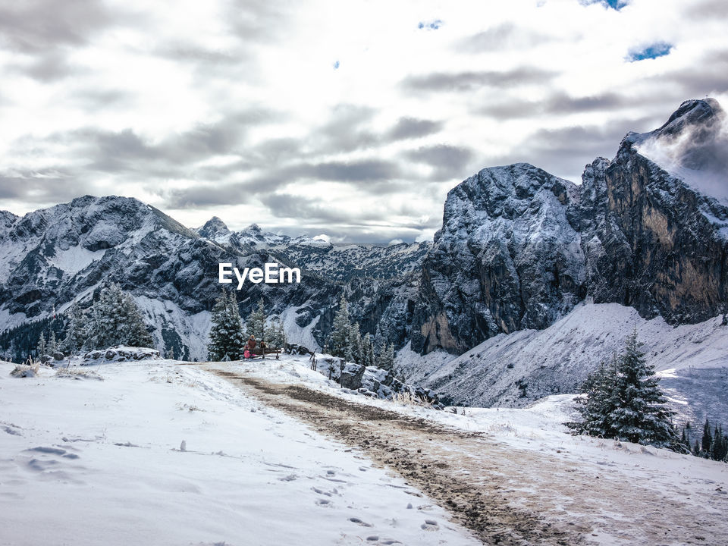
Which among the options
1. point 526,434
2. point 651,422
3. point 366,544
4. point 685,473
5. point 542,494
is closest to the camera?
point 366,544

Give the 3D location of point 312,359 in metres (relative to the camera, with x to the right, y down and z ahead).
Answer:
(-4.18, 6.97, 36.78)

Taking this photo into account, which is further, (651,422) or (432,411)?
(651,422)

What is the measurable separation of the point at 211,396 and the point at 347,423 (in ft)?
19.6

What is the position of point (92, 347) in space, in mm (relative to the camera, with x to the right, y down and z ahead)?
(-27498, 7631, 45401)

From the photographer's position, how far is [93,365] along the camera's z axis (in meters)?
26.9

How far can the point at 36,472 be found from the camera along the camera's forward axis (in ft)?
17.2

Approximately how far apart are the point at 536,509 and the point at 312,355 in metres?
34.1

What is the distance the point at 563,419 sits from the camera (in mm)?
38631

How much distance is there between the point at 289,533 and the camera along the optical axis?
4.85 meters

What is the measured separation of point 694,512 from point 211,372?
26141 millimetres

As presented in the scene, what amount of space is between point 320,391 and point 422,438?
11.2m

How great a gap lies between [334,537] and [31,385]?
1106 cm

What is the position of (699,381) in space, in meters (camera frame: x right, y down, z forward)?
(48.79, 16.00, 69.34)

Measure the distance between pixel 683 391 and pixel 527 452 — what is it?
71.6 metres

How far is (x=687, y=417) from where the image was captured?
64.2 meters

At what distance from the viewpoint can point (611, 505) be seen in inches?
272

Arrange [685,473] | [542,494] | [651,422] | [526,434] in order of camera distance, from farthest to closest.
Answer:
[651,422]
[526,434]
[685,473]
[542,494]

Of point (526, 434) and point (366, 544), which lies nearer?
point (366, 544)

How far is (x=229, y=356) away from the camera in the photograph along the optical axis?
52605 millimetres

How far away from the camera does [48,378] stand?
45.2 feet

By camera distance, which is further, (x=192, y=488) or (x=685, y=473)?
(x=685, y=473)

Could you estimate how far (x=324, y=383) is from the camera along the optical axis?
86.2 ft
